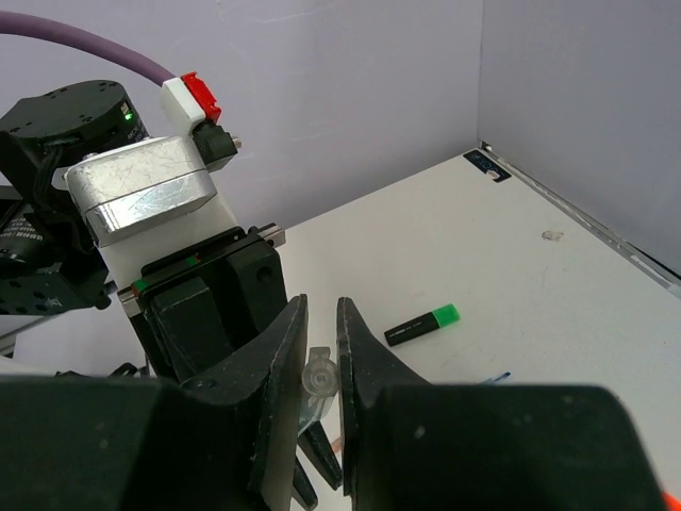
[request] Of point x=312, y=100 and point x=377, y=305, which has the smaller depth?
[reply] point x=377, y=305
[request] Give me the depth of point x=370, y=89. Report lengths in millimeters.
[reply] 722 millimetres
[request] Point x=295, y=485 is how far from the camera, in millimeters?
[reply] 181 millimetres
